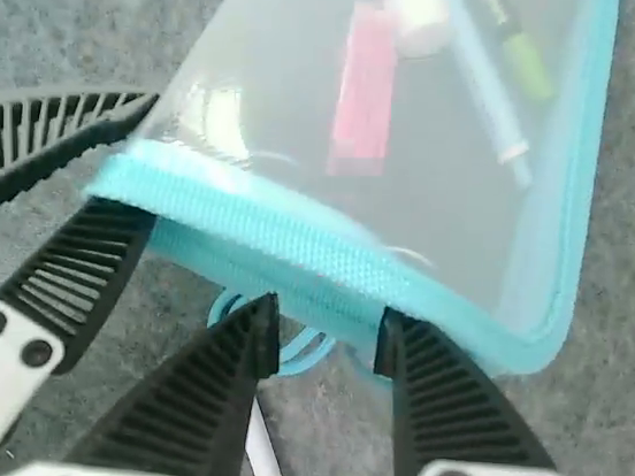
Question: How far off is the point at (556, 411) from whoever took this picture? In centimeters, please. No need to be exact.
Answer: 26 centimeters

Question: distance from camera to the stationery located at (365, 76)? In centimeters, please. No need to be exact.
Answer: 21 centimeters

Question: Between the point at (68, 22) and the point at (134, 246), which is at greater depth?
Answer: The point at (68, 22)

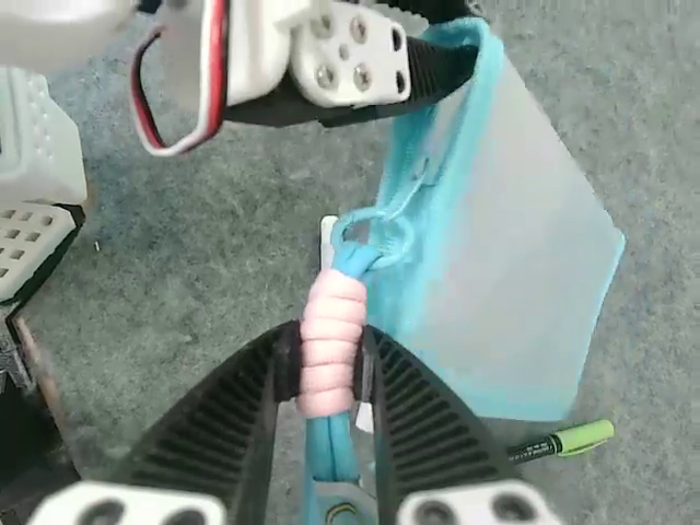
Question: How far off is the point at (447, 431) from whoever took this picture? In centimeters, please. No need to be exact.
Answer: 9 centimeters

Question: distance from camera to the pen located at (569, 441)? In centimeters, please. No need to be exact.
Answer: 30 centimeters

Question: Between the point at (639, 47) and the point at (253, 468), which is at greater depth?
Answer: The point at (639, 47)

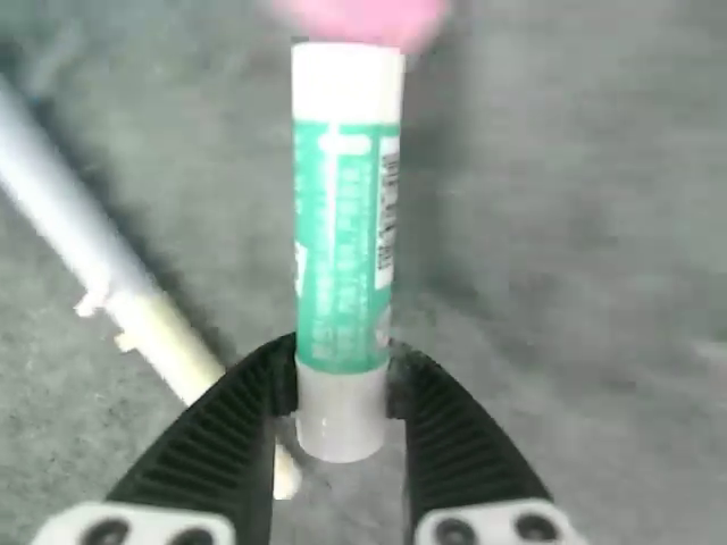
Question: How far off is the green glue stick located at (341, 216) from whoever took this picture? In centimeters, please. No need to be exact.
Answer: 10 centimeters

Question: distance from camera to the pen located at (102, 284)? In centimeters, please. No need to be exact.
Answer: 13 centimeters

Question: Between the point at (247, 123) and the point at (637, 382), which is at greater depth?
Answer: The point at (637, 382)

